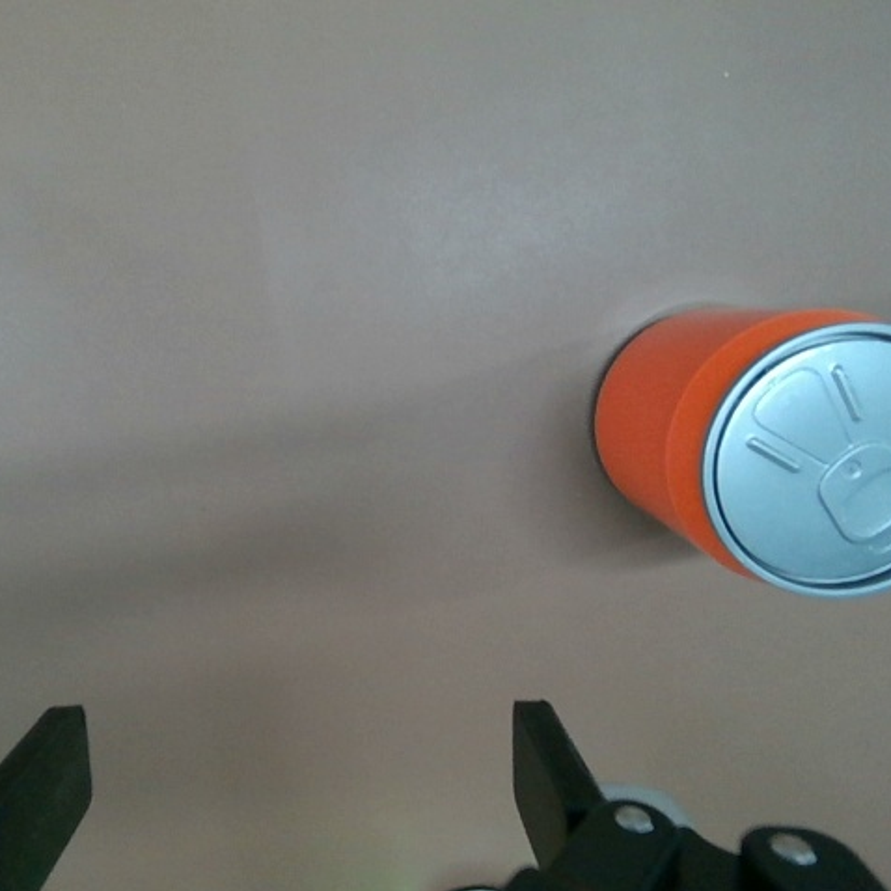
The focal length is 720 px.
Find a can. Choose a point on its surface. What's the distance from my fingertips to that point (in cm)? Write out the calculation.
Where the fingertips would meet: at (302, 712), depth ≈ 16.4 cm
Can: at (774, 433), depth ≈ 41.8 cm
Ahead = object depth − fingertip depth = 41.8 − 16.4 = 25.4 cm
Right of the fingertips ≈ 25.9 cm
Down from the fingertips ≈ -7.0 cm
Distance = √(ahead² + right² + down²) = √(25.4² + 25.9² + (-7.0)²) = 36.9 cm
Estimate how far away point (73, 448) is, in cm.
64.8
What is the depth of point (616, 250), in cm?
58.9
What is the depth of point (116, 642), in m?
0.685
